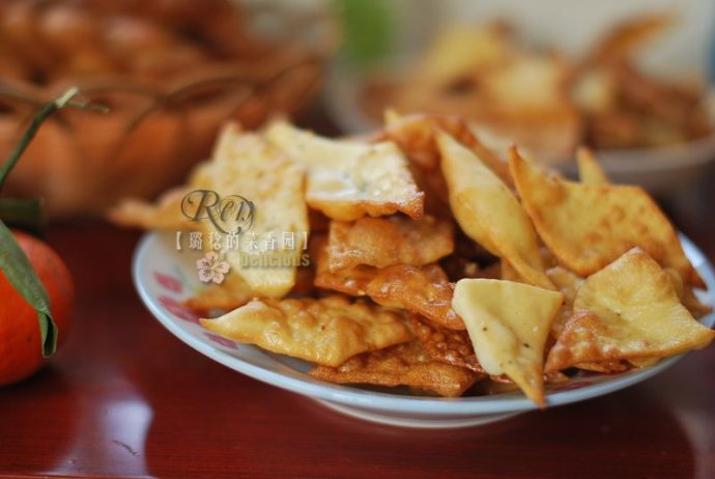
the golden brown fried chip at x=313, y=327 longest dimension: 8 cm
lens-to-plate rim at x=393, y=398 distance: 41 cm
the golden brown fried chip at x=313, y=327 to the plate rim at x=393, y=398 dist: 4 cm
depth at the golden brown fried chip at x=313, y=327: 43 cm
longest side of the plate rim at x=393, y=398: 18 cm
